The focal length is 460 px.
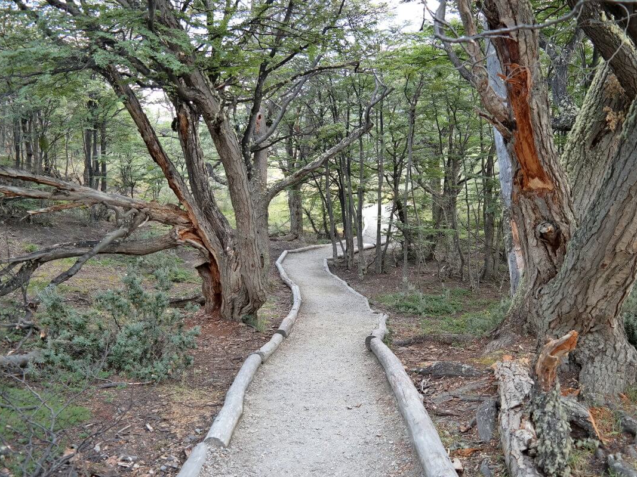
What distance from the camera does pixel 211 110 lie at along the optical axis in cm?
780

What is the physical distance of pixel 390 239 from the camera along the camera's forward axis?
1840cm

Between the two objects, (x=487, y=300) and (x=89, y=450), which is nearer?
(x=89, y=450)

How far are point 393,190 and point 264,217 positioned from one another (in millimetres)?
6131

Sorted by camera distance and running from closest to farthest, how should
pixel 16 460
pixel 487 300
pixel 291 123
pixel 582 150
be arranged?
pixel 16 460
pixel 582 150
pixel 487 300
pixel 291 123

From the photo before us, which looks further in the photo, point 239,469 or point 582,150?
point 582,150

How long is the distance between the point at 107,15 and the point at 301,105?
36.5 feet

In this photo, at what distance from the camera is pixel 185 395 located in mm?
5409

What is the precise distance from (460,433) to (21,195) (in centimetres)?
604

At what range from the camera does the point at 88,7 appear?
6.44 metres

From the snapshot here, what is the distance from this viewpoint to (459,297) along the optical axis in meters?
13.2

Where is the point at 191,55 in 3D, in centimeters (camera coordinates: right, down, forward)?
(-198, -286, 732)

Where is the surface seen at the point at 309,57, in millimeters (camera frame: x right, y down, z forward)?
(-170, -3531, 9048)

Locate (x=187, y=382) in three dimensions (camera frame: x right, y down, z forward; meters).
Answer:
(-1.62, 1.79, 5.82)

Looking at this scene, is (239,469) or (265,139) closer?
(239,469)

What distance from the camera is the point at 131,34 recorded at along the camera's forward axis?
684 centimetres

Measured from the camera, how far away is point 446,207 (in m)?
16.0

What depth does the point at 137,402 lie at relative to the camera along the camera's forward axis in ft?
16.5

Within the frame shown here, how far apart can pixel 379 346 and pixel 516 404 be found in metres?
2.97

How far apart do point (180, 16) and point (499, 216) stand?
1124 centimetres

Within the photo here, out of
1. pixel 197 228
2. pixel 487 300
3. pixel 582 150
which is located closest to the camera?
pixel 582 150

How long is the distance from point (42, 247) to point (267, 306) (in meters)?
5.98

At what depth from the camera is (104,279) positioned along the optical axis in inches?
426
